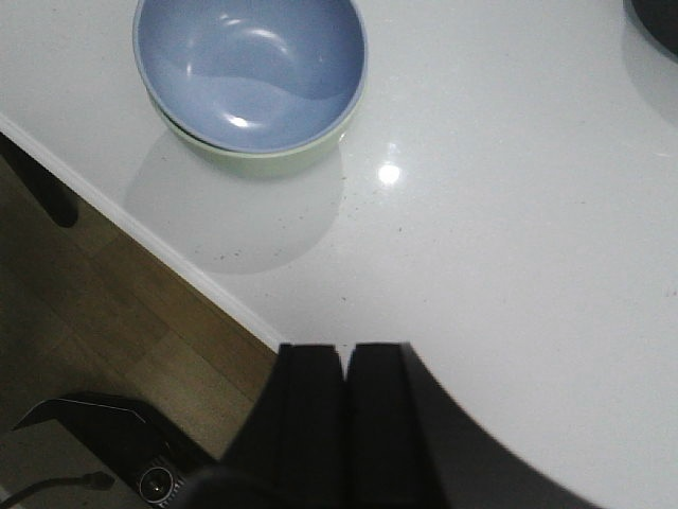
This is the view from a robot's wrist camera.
> Range to the point at <599, 419>? Answer in cm.
roughly 30.0 centimetres
> Less than 13 centimetres from the camera: is that where the point at <302, 488> is? (yes/no)
yes
> Which lies at a shorter distance from the camera: the point at <85, 331> or the point at <46, 30>?
the point at <46, 30>
> distance the point at <302, 488> and the point at <599, 419>
Answer in cm.
roughly 28.3 centimetres
